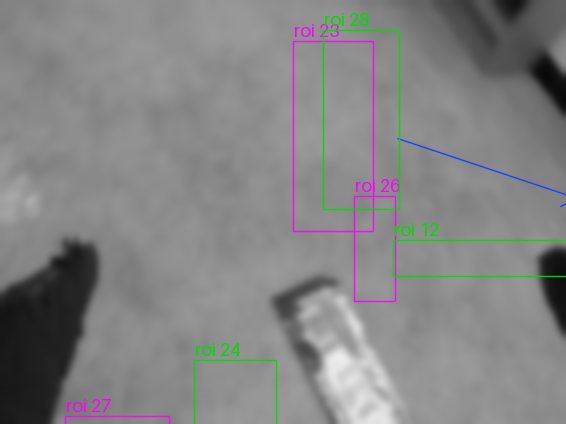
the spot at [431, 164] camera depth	72.4 cm
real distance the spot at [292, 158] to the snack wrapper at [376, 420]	22.4 cm
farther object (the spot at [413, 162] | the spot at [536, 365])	the spot at [413, 162]
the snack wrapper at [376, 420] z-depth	40.2 cm
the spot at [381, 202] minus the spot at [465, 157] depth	-20.6 cm
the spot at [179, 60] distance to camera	52.6 cm
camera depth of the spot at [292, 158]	54.5 cm
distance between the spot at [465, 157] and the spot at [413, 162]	15.0 cm
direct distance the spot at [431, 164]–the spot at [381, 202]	16.1 cm
